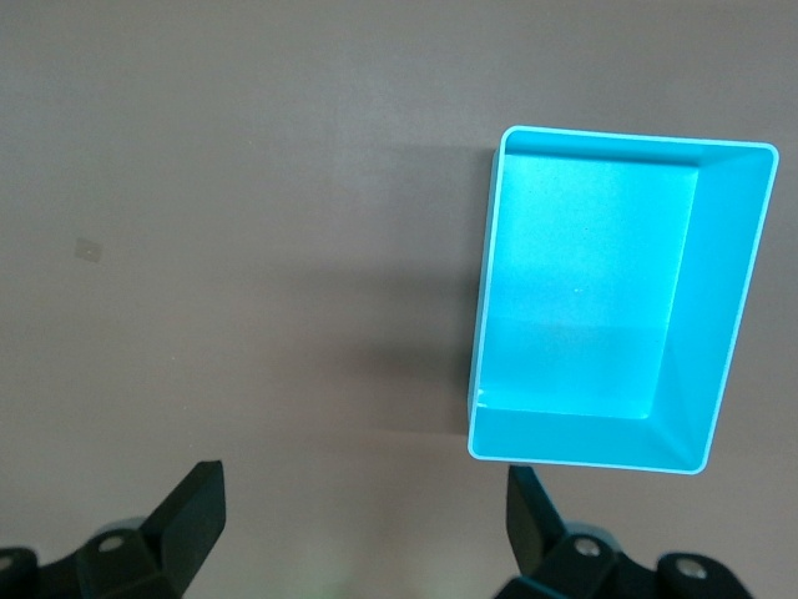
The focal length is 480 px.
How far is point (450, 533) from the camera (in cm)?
62.0
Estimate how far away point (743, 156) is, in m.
0.449
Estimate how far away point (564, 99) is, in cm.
50.4
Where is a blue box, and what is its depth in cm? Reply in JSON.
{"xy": [621, 237], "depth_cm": 53.6}
